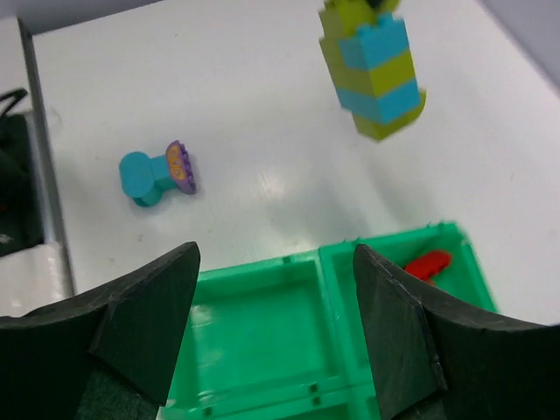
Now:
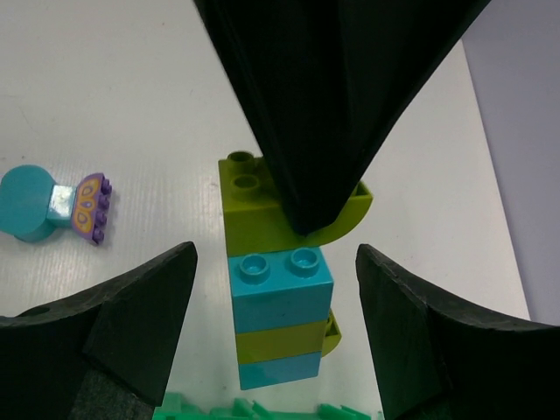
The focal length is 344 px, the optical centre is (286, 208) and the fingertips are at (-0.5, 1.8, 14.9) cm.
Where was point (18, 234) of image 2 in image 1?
[140, 196]
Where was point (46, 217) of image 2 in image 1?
[154, 180]
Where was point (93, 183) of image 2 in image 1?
[174, 148]
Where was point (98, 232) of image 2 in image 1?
[190, 178]
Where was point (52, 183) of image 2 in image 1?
[148, 159]
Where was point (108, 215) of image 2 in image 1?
[192, 169]
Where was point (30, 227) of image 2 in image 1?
[146, 190]
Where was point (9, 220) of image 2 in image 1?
[132, 190]
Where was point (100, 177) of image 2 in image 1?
[177, 143]
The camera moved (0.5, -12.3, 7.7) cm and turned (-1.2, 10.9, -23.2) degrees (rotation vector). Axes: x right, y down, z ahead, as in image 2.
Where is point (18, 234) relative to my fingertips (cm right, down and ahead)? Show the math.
Same point in image 1: (140, 196)
Lens distortion: small
Corrected for the turn = (140, 196) rotated by (1.2, -10.9, 23.2) degrees = (77, 111)
Disparity in y = 111 − 234 = -123 px
Pixels from centre = 111 − 208 = -97 px
Depth = (focal length × move down − pixels from centre × move ahead) / disparity = (344 × (-12.3) − (-97) × 7.7) / (-123) = (-4231.2 − (-746.9)) / (-123) = -3484.3 / (-123) = 28.3 cm
Right of the camera ≈ -22.4 cm
Down from the camera ≈ 2.1 cm
From the fingertips = (right, down, depth) − fingertips = (-22.4, 2.1, 28.3) − (-0.5, 1.8, 14.9) = (-21.9, 0.3, 13.4) cm
Between the fingers? no
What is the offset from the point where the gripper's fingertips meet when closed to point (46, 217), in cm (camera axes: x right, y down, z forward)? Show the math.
Same point in image 1: (154, 180)
Lens distortion: small
Corrected for the turn = (154, 180) rotated by (1.2, -10.9, 23.2) degrees = (100, 101)
Disparity in y = 101 − 217 = -116 px
Pixels from centre = 101 − 208 = -107 px
Depth = (focal length × move down − pixels from centre × move ahead) / disparity = (344 × (-12.3) − (-107) × 7.7) / (-116) = (-4231.2 − (-823.9)) / (-116) = -3407.3 / (-116) = 29.4 cm
Right of the camera ≈ -20.8 cm
Down from the camera ≈ 0.8 cm
From the fingertips = (right, down, depth) − fingertips = (-20.8, 0.8, 29.4) − (-0.5, 1.8, 14.9) = (-20.3, -1.0, 14.5) cm
Between the fingers? no
